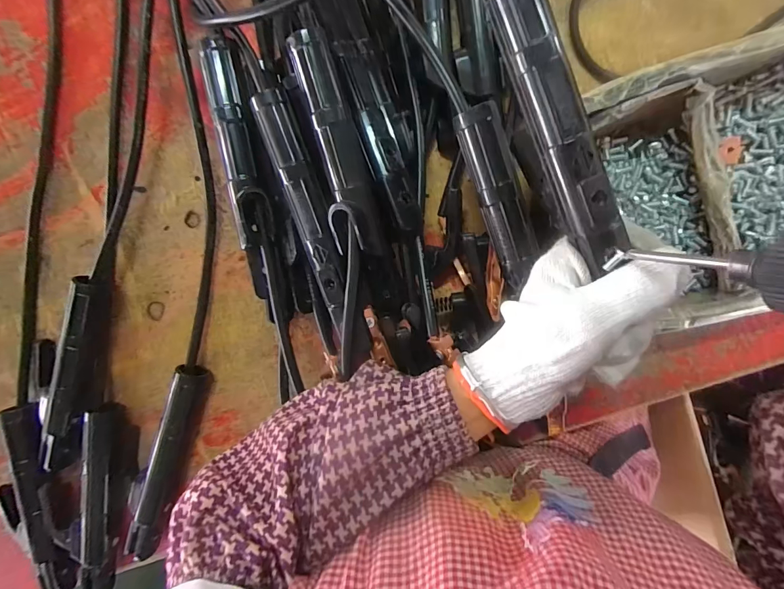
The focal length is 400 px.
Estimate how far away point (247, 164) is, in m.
0.295
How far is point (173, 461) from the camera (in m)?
0.371
